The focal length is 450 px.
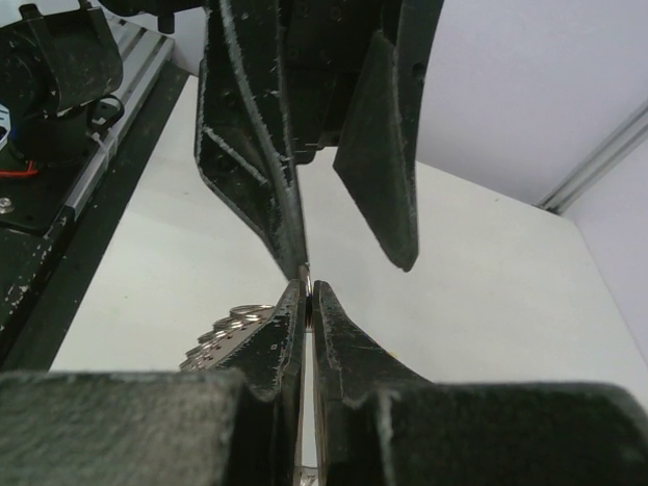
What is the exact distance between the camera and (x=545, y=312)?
0.604 metres

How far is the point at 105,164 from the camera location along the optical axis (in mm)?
470

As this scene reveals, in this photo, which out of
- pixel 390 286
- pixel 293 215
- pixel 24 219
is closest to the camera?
pixel 293 215

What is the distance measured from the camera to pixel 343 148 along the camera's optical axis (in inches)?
8.56

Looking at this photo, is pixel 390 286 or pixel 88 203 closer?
pixel 88 203

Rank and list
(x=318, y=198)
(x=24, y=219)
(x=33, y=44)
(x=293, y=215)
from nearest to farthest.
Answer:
(x=293, y=215) < (x=33, y=44) < (x=24, y=219) < (x=318, y=198)

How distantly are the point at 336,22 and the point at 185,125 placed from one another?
41.1 centimetres

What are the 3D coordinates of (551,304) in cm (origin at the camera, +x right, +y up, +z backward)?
(31.5, -8.5, -62.1)

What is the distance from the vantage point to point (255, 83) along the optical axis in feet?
0.511

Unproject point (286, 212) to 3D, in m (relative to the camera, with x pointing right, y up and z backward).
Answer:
(-0.013, 0.011, -0.160)

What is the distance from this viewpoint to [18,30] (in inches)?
12.48

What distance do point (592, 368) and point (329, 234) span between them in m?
0.375

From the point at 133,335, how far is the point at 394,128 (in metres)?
0.284

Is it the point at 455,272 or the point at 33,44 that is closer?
the point at 33,44

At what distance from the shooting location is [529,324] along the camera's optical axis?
575 millimetres

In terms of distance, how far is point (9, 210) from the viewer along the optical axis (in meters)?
0.374

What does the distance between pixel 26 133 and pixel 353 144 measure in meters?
0.330

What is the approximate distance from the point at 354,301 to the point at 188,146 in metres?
0.267

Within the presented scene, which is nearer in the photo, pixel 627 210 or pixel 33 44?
pixel 33 44

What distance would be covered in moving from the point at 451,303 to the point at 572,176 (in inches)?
17.66

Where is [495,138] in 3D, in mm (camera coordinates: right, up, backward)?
(294, 178, -768)

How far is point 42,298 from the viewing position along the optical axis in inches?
14.00

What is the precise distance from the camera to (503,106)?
0.725m
